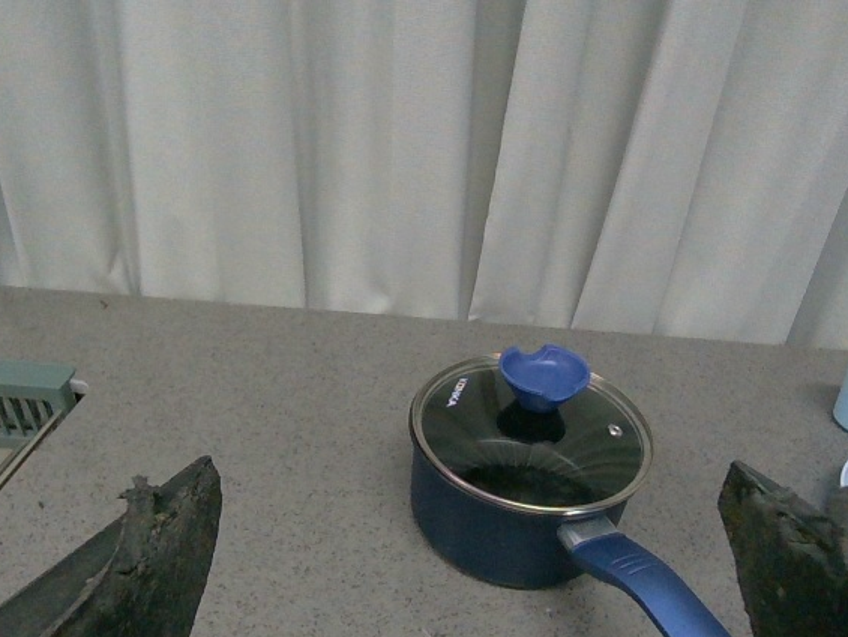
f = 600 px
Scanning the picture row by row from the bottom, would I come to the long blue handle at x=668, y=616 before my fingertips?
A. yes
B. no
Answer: A
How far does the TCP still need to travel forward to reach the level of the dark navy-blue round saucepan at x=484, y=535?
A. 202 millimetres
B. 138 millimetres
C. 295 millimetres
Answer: A
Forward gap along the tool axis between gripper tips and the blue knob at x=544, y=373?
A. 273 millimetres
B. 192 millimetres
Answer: A
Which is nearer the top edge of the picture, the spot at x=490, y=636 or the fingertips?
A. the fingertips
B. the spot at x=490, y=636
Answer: A
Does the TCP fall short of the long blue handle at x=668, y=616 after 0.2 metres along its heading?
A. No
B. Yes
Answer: A
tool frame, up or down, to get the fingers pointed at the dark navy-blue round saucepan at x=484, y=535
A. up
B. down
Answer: B
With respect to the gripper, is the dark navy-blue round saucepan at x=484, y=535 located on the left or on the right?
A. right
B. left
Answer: A
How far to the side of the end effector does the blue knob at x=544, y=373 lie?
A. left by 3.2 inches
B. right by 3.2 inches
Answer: B
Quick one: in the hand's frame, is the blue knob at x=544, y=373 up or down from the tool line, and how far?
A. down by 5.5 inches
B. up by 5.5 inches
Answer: A
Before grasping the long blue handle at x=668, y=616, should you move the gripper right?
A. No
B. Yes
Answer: B
